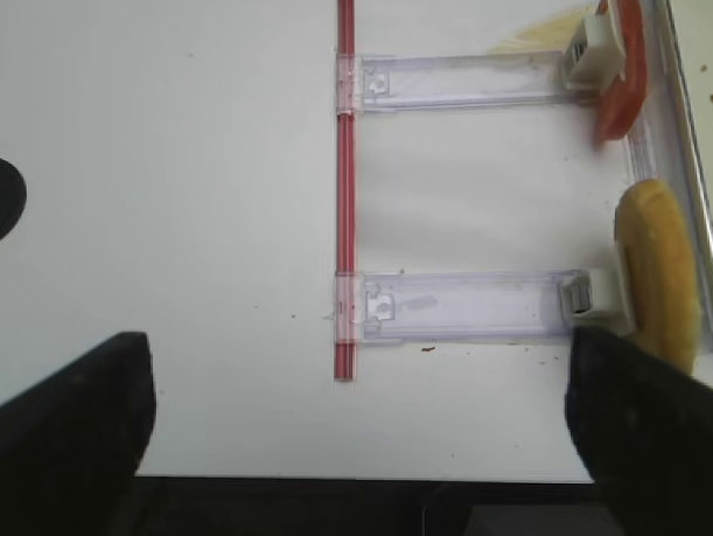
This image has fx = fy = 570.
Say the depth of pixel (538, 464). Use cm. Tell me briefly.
29.0 centimeters or so.

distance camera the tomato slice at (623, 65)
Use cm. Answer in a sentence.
It's about 28.6 centimeters away.

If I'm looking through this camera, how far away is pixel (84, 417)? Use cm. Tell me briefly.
Roughly 9.5 centimeters.

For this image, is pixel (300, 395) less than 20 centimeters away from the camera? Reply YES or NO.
NO

